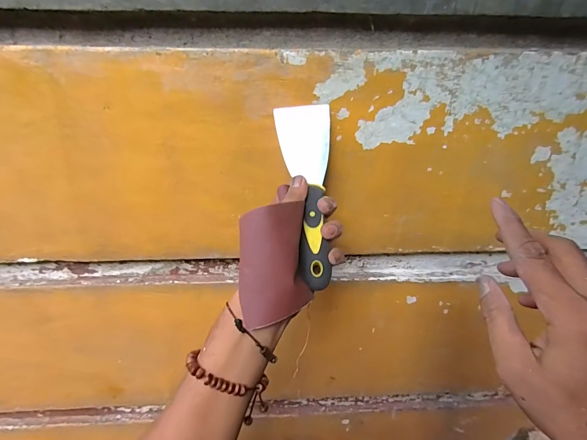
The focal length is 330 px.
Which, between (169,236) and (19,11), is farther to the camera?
(169,236)

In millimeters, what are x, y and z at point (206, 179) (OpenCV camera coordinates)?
(-105, -50, 411)

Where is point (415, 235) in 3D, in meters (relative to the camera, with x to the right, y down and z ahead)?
(0.168, 0.020, 0.452)

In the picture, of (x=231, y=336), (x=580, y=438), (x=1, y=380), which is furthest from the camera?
(x=1, y=380)

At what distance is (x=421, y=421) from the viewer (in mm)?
626

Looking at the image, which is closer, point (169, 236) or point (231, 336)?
point (231, 336)

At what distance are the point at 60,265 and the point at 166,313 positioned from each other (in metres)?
0.159

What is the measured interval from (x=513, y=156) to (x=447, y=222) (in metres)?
0.113

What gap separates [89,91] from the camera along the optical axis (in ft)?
1.172

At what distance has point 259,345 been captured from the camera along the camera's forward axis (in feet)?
0.982

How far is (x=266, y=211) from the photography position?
29.8 centimetres

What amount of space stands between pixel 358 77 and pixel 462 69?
0.378 feet

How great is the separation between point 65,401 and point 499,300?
0.681 metres

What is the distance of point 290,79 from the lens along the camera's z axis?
35.8 centimetres

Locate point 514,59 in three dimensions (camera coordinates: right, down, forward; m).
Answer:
(0.242, -0.177, 0.348)

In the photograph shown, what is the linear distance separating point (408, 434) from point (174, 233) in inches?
22.45

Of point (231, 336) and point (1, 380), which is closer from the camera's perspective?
point (231, 336)

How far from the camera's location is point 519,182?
0.416 m

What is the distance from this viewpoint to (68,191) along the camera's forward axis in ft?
1.349

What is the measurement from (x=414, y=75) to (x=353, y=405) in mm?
569

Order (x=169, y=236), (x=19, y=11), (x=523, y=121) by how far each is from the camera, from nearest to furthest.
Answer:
1. (x=19, y=11)
2. (x=523, y=121)
3. (x=169, y=236)

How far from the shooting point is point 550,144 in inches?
15.51

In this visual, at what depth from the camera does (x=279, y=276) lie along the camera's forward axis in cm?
29.7
